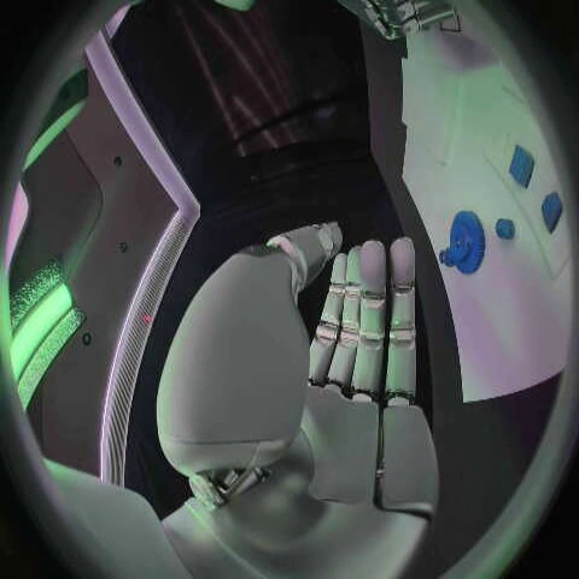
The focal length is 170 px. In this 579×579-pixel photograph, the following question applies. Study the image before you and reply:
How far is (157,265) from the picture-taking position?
98.1 centimetres

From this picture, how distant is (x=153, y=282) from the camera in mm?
942

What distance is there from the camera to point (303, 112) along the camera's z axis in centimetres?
89.4

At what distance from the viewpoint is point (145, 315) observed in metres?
0.854

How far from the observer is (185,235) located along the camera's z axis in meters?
1.205

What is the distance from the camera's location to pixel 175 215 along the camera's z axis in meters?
1.154

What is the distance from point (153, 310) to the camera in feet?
2.996

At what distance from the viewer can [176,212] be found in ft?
3.832
